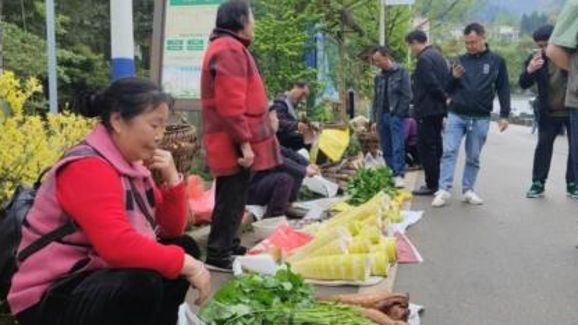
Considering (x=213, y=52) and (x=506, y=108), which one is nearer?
(x=213, y=52)

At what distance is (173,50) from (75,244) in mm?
3854

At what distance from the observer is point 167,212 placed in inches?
114

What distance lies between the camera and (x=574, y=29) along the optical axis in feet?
14.1

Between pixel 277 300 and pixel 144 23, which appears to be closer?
pixel 277 300

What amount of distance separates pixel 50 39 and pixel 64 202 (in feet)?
18.4

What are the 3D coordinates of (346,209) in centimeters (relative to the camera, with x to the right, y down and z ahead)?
(55, 46, 592)

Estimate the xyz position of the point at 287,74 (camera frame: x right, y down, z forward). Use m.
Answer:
(-0.02, -1.47, 10.36)

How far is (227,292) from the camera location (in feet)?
9.45

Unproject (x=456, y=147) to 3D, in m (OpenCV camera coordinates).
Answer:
(1.89, -0.17, 6.95)

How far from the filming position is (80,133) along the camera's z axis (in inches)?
152

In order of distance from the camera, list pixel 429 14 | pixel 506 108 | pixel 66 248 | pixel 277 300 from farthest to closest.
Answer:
1. pixel 429 14
2. pixel 506 108
3. pixel 277 300
4. pixel 66 248

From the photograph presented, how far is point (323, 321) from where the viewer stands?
2640 mm

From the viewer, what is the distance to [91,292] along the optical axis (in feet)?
7.52

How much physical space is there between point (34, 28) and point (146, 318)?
12.8 metres

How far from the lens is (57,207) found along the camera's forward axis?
239 centimetres

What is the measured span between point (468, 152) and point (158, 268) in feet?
17.4

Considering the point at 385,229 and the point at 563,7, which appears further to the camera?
the point at 385,229

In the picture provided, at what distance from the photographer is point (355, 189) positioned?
22.0 ft

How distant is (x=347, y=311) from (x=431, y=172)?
506 centimetres

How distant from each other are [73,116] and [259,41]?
268 inches

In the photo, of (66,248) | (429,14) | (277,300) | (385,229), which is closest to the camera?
(66,248)

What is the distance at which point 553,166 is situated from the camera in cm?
1107
